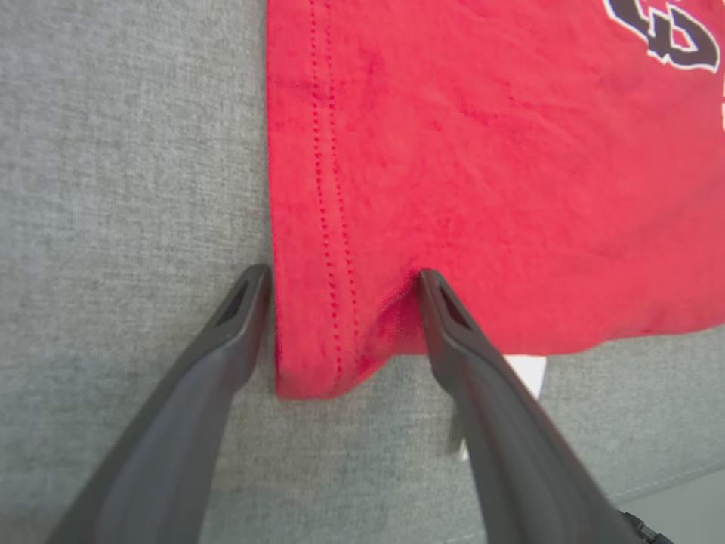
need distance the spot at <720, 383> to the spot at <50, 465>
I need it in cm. 24.4 cm
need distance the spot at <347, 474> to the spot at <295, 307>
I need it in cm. 4.8 cm
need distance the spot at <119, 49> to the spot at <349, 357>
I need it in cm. 8.9 cm
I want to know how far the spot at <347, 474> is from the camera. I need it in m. 0.098 m
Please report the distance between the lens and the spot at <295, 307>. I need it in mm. 87 mm
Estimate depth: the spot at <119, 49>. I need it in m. 0.076 m
